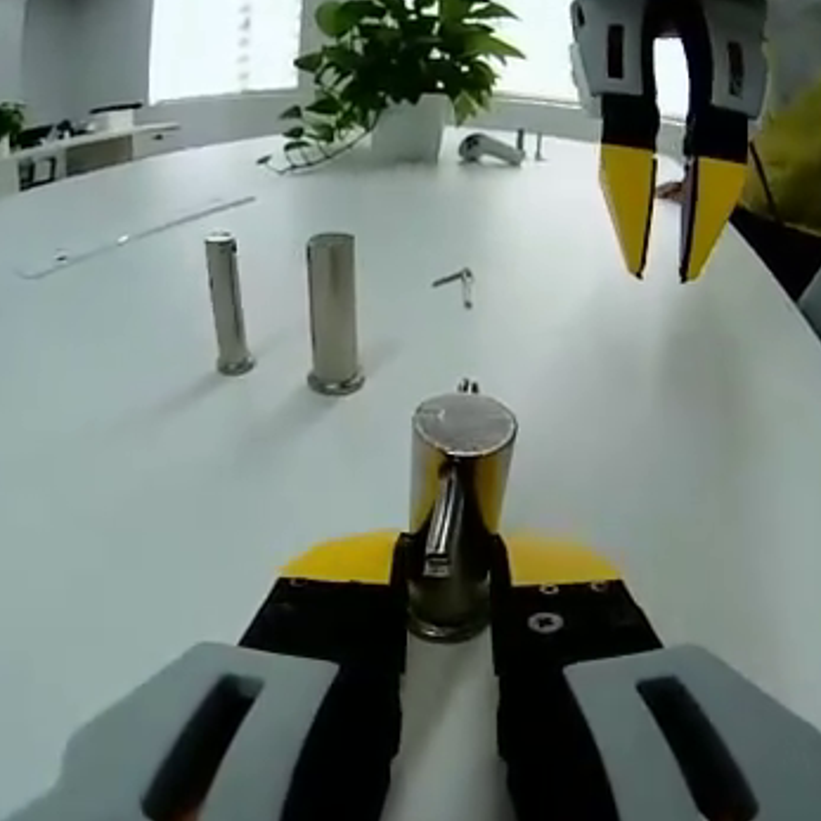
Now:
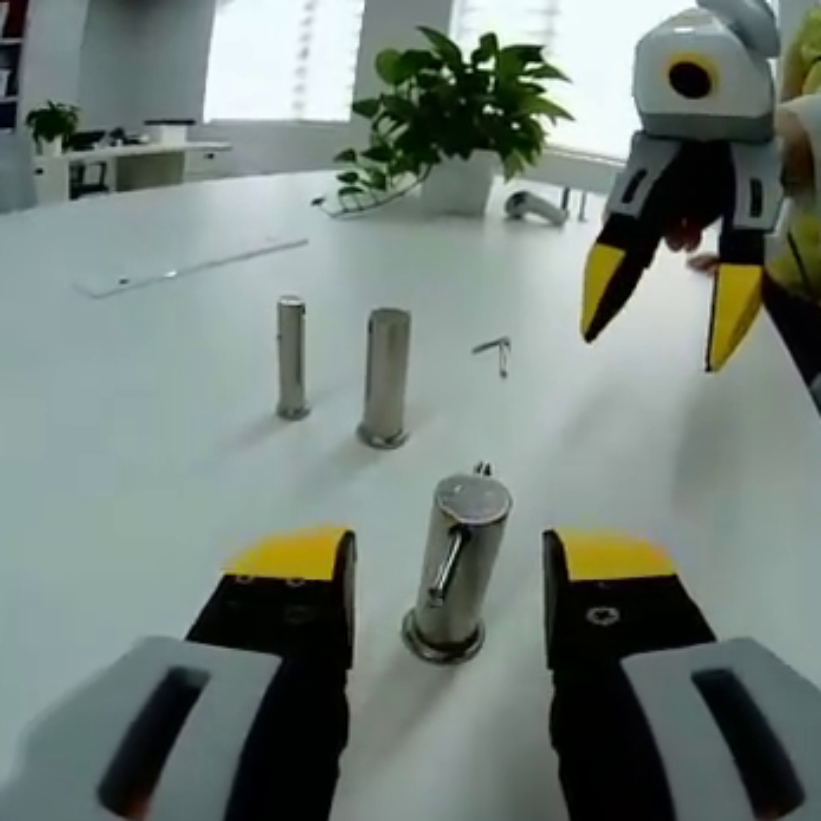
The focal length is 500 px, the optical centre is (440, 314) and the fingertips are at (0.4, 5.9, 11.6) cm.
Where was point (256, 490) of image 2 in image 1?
[202, 453]
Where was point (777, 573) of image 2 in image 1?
[797, 496]
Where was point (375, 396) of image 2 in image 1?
[321, 336]
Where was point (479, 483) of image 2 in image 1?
[469, 403]
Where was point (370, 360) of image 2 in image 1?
[312, 295]
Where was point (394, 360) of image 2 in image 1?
[340, 292]
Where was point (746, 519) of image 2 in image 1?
[753, 438]
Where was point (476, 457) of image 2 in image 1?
[458, 377]
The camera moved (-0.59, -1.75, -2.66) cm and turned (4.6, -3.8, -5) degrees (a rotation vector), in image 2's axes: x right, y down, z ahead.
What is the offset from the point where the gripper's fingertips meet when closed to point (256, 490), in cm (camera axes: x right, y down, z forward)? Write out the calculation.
Match in image 1: (202, 453)
Lens distortion: too large to triangulate
Estimated depth: about 19.3 cm
Right of the camera: about -7.8 cm
Down from the camera: about 7.5 cm
Offset = (right, down, depth) - fingertips = (-7.8, 7.5, 19.3) - (0.4, 5.9, 11.6) = (-8.2, 1.6, 7.7) cm
Between the fingers? no
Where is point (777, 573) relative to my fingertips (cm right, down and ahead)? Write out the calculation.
Match in image 1: (797, 496)
Lens distortion: too large to triangulate
Estimated depth: about 16.1 cm
Right of the camera: about 14.8 cm
Down from the camera: about 11.4 cm
Offset = (right, down, depth) - fingertips = (14.8, 11.4, 16.1) - (0.4, 5.9, 11.6) = (14.4, 5.5, 4.5) cm
Between the fingers? no
